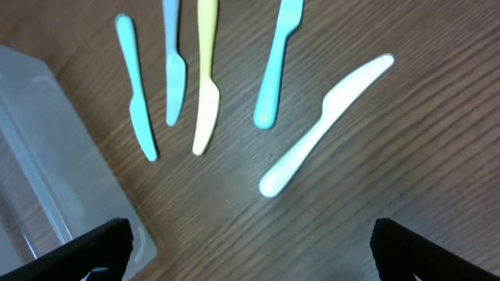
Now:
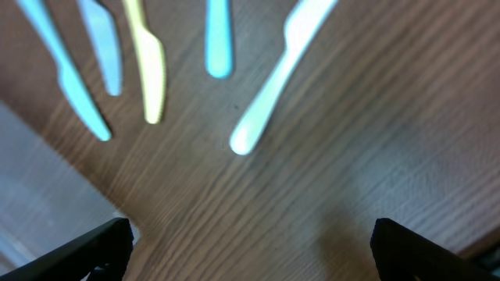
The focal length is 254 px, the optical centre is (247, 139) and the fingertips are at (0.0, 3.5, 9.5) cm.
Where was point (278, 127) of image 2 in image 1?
[303, 179]
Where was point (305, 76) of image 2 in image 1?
[333, 139]
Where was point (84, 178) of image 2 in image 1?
[122, 190]
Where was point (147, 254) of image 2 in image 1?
[157, 275]
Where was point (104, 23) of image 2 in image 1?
[177, 69]
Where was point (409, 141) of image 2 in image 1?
[419, 214]
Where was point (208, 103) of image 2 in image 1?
[248, 147]
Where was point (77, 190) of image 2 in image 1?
[113, 198]
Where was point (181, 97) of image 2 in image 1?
[225, 138]
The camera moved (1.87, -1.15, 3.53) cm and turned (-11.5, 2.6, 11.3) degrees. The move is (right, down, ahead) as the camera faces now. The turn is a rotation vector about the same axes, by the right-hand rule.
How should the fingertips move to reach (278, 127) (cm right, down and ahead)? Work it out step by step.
Same point in image 1: (303, 179)
Lens distortion: small
Without the rotation = (303, 179) rotated by (11.5, -2.6, -11.3) degrees = (292, 117)
Disparity in x = 292 - 278 = 14 px
Pixels from centre = 292 - 247 = 45 px
Depth = (focal length * move right - pixels from centre * move ahead) / disparity = (254 * 1.87 - 45 * 3.53) / 14 = (474.98 - 158.85) / 14 = 316.13 / 14 = 22.6 cm
Right of the camera = (x - centre x) * depth / focal length = (278 - 247) * 22.6 / 254 = 2.8 cm
Down from the camera = (y - centre y) * depth / focal length = (127 - 139) * 22.6 / 254 = -1.1 cm
Offset = (right, down, depth) - fingertips = (2.8, -1.1, 22.6) - (0.0, 3.5, 9.5) = (2.8, -4.6, 13.1) cm
If I closed now, would that point be between the fingertips? no
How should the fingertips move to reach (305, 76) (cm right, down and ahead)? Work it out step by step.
Same point in image 1: (333, 139)
Lens distortion: small
Without the rotation = (333, 139) rotated by (11.5, -2.6, -11.3) degrees = (316, 72)
Disparity in x = 316 - 305 = 11 px
Pixels from centre = 316 - 247 = 69 px
Depth = (focal length * move right - pixels from centre * move ahead) / disparity = (254 * 1.87 - 69 * 3.53) / 11 = (474.98 - 243.57) / 11 = 231.41 / 11 = 21.0 cm
Right of the camera = (x - centre x) * depth / focal length = (305 - 247) * 21.0 / 254 = 4.8 cm
Down from the camera = (y - centre y) * depth / focal length = (76 - 139) * 21.0 / 254 = -5.2 cm
Offset = (right, down, depth) - fingertips = (4.8, -5.2, 21.0) - (0.0, 3.5, 9.5) = (4.8, -8.7, 11.5) cm
If I closed now, would that point be between the fingertips? no
